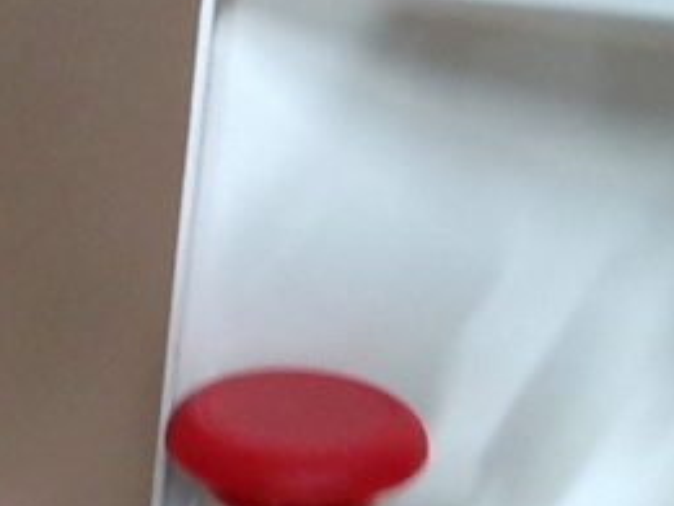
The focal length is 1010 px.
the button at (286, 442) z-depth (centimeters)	13.1
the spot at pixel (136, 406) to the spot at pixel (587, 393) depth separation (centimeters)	16.3
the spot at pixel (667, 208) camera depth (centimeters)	15.3
